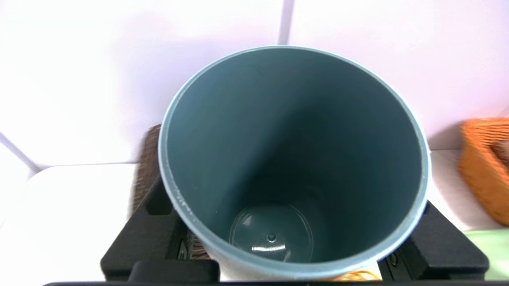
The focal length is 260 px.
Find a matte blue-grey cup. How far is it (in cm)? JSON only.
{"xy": [294, 154], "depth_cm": 14.6}
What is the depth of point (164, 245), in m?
0.077
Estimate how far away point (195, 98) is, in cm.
9.6
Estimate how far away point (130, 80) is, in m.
0.325
